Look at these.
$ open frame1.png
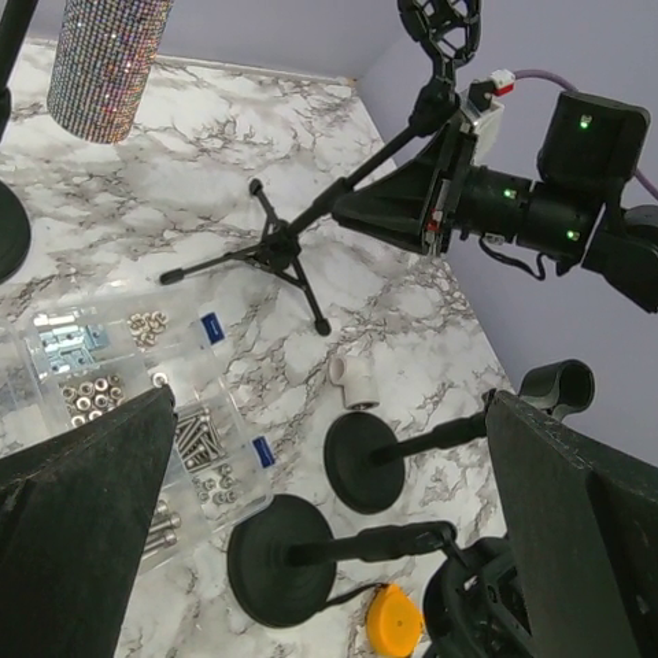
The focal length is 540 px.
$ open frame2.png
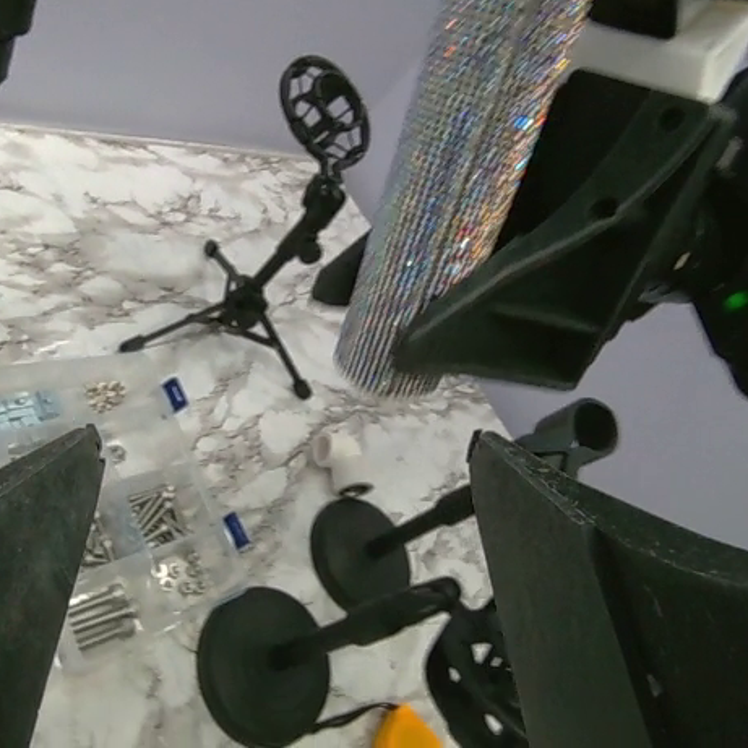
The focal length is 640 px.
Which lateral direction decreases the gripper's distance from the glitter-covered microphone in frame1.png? left
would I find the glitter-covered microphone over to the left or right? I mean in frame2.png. right
